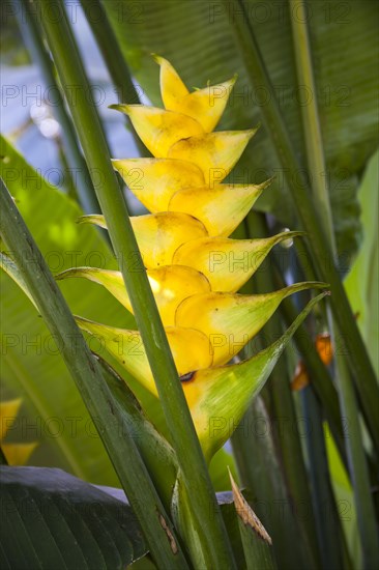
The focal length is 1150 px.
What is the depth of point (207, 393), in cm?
70.9
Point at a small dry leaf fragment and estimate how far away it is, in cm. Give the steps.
Position in the image: (248, 513)
Endpoints: (229, 469), (267, 543)
Size in the image = sqrt((267 - 229)^2 + (543 - 469)^2) = 83 px
True size ≈ 4.9 cm
Distance from the camera = focal length * true size / size in the image = 1150 * 4.9 / 83 = 67.9 cm
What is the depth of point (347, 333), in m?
0.937
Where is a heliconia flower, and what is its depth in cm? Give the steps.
Position in the image: (194, 258)
Endpoints: (169, 62), (209, 457)
Size in the image = sqrt((209 - 169)^2 + (457 - 62)^2) = 397 px
True size ≈ 25.2 cm
Distance from the camera = focal length * true size / size in the image = 1150 * 25.2 / 397 = 73.0 cm
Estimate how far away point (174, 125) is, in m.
0.767
